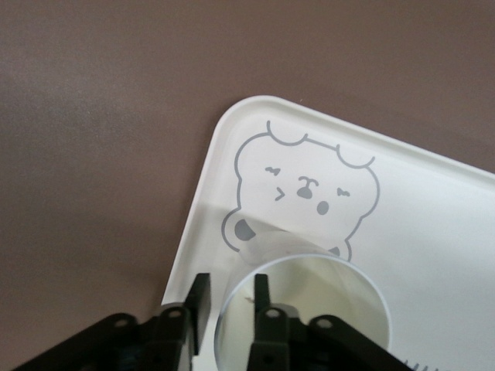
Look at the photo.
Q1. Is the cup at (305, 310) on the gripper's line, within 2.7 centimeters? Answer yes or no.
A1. No.

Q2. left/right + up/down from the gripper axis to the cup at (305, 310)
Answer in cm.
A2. right: 4.7; down: 2.1

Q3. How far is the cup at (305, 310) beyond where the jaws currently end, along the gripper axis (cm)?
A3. 3.2

